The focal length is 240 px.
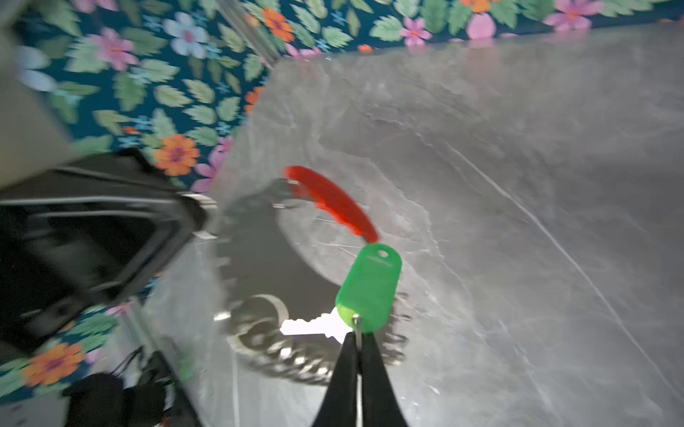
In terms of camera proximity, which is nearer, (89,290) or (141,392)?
(89,290)

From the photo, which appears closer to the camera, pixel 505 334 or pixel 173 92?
pixel 505 334

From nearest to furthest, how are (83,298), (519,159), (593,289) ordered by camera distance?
1. (83,298)
2. (593,289)
3. (519,159)

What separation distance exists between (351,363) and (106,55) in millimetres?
752

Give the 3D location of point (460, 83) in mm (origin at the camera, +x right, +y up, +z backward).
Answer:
(167, 190, -396)

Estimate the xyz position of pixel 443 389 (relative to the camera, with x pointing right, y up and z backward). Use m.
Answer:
(0.094, -0.192, -0.267)

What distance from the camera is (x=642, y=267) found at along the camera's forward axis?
230mm

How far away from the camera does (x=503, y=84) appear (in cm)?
36.1

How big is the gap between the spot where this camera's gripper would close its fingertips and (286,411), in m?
0.34

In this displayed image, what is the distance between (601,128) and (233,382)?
622mm

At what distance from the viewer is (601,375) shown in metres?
0.22

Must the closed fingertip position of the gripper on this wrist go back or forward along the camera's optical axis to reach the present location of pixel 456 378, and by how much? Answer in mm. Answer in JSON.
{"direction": "forward", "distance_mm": 170}

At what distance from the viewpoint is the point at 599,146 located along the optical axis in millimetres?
279

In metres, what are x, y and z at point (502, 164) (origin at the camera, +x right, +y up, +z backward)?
(0.192, 0.052, -0.322)

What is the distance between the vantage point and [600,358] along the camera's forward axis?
222mm

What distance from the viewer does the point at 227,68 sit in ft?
2.22

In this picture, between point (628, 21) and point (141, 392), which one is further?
point (141, 392)

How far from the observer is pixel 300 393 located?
339 mm

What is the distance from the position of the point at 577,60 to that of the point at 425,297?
36.3 centimetres

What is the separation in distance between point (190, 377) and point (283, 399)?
22.4cm

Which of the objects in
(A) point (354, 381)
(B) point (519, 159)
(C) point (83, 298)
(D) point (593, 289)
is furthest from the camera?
(B) point (519, 159)

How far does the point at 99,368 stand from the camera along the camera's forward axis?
57.4 cm

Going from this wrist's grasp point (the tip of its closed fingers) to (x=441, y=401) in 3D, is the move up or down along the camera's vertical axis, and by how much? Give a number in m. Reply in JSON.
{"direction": "down", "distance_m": 0.151}

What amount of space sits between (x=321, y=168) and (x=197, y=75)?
456mm

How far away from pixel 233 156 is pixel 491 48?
61.3cm

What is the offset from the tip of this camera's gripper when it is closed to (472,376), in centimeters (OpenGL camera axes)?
(12.4, -12.2, -16.5)

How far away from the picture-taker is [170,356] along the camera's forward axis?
18.96 inches
